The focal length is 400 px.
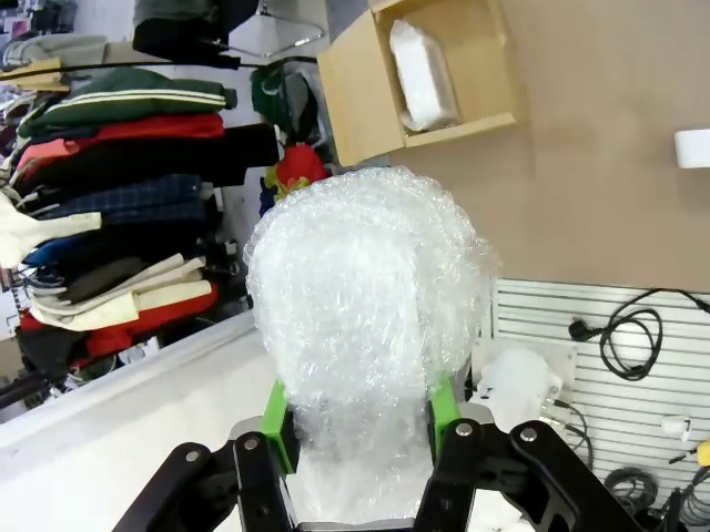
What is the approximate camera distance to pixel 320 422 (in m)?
0.128

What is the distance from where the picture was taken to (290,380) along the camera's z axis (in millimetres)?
125

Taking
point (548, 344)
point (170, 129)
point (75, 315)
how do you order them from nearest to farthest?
point (548, 344), point (75, 315), point (170, 129)

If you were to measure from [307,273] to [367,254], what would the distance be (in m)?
0.018

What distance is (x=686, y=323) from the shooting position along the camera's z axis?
568 millimetres

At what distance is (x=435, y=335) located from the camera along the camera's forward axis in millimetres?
126

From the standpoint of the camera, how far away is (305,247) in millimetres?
117

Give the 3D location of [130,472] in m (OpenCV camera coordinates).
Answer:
(-0.754, 0.663, 1.065)

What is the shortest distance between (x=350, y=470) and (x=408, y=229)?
3.45 inches

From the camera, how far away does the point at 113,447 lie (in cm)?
104.3

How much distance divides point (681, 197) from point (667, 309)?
0.259 m

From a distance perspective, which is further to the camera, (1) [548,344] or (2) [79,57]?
(2) [79,57]

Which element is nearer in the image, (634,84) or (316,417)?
(316,417)

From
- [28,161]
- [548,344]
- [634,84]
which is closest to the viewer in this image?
[634,84]

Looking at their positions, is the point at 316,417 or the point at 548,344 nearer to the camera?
the point at 316,417

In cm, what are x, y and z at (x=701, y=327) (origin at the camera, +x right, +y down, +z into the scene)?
(63.3, 10.3, 54.6)

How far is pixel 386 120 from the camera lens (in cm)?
61.0

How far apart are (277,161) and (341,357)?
1804 millimetres

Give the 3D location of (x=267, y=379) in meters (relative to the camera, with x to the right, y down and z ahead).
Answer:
(-0.362, 0.429, 1.542)

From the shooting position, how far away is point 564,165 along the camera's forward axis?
0.537 m

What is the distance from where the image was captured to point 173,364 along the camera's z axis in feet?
4.871

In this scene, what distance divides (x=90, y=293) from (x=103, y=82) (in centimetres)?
70.1

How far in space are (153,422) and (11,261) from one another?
720mm
